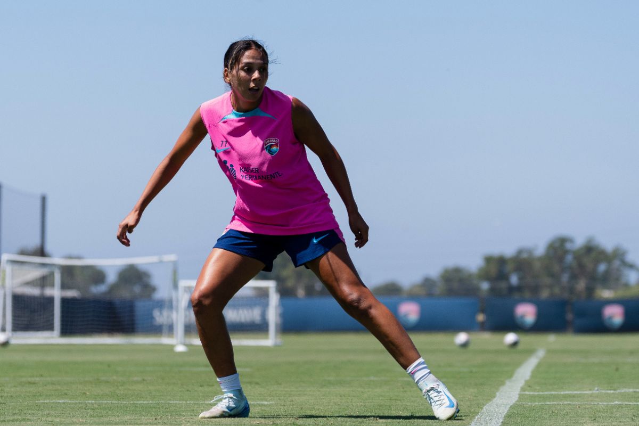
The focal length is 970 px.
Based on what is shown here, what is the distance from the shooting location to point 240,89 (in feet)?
17.5

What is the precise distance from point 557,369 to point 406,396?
5058mm

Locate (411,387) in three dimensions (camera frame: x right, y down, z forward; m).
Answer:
(0.77, 1.47, 8.20)

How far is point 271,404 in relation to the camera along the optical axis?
6523 millimetres

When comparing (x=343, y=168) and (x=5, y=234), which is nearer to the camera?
(x=343, y=168)

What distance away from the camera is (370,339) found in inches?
1280

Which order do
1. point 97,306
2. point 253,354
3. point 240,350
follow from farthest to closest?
point 97,306 → point 240,350 → point 253,354

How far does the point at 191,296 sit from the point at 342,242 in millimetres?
929

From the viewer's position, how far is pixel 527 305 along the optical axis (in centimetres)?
4288

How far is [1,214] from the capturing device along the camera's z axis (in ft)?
108

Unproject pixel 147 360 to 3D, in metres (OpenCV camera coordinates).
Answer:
(-2.65, 2.27, 14.98)

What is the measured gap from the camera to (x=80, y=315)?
98.7ft

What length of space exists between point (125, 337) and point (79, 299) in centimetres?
222

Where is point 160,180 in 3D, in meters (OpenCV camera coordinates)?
(-0.96, -0.20, 5.85)

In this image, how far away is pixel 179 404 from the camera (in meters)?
6.38

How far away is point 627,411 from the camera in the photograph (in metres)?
5.71

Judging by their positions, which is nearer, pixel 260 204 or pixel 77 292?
pixel 260 204

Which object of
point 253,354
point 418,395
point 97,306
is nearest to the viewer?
point 418,395

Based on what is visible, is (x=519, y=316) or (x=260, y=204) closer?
(x=260, y=204)

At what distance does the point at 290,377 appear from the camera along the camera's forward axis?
1003 centimetres

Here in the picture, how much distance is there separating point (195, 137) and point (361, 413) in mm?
1904

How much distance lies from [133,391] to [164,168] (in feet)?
8.25

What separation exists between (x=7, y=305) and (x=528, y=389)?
64.3 feet
